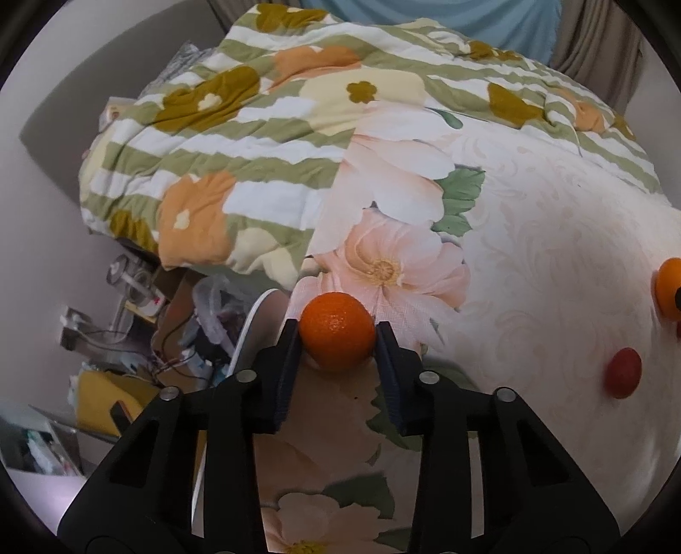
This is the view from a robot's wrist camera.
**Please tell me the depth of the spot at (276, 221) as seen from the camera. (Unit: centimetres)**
40.2 centimetres from the camera.

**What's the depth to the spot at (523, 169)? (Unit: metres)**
Close to 0.163 metres.

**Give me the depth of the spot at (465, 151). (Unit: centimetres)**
It's roughly 17.5 centimetres from the lens.

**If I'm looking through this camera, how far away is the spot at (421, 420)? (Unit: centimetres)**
6.1 centimetres.

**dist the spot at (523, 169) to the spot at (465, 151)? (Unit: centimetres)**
Just about 5.2 centimetres.

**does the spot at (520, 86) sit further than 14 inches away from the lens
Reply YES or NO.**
YES

